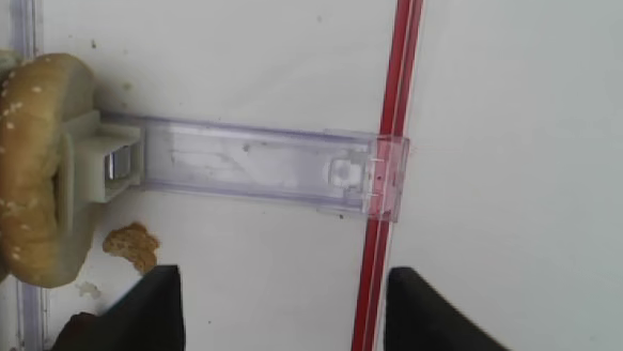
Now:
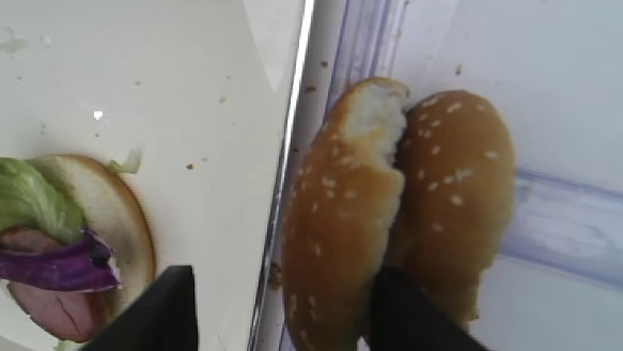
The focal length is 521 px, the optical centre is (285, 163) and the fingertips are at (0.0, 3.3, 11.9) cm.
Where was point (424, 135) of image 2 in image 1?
[5, 85]
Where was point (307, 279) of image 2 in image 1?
out of view
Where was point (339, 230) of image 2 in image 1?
out of view
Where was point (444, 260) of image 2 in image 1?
[9, 173]
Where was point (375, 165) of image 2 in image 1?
out of view
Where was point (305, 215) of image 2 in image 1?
out of view
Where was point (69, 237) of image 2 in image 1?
out of view
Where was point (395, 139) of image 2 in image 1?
out of view
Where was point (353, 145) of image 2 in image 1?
out of view
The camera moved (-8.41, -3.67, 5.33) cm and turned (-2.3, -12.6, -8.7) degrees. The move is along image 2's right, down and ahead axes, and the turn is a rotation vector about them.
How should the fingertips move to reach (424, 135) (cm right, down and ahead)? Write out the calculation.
In image 1: (5, 85)
Lens distortion: small
Without the rotation = (5, 85) rotated by (2.3, 12.6, 8.7) degrees = (152, 41)
Shift in x = 152 - 424 = -272 px
Pixels from centre = 152 - 285 = -133 px
Depth = (focal length * move right - pixels from centre * move ahead) / shift = (521 * (-8.41) - (-133) * 5.33) / (-272) = (-4381.61 - (-708.89)) / (-272) = -3672.72 / (-272) = 13.5 cm
Right of the camera = (x - centre x) * depth / focal length = (424 - 285) * 13.5 / 521 = 3.6 cm
Down from the camera = (y - centre y) * depth / focal length = (135 - 163) * 13.5 / 521 = -0.7 cm
Offset = (right, down, depth) - fingertips = (3.6, -0.7, 13.5) - (0.0, 3.3, 11.9) = (3.6, -4.0, 1.6) cm
Is that point where the fingertips would close? no
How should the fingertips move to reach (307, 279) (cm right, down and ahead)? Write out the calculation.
In image 1: out of view, so can't triangulate
Depth by eye ~ 12.8 cm
Right of the camera = (x - centre x) * depth / focal length = (307 - 285) * 12.8 / 521 = 0.5 cm
Down from the camera = (y - centre y) * depth / focal length = (279 - 163) * 12.8 / 521 = 2.8 cm
Offset = (right, down, depth) - fingertips = (0.5, 2.8, 12.8) - (0.0, 3.3, 11.9) = (0.5, -0.5, 0.9) cm
Is that point where the fingertips would close? maybe
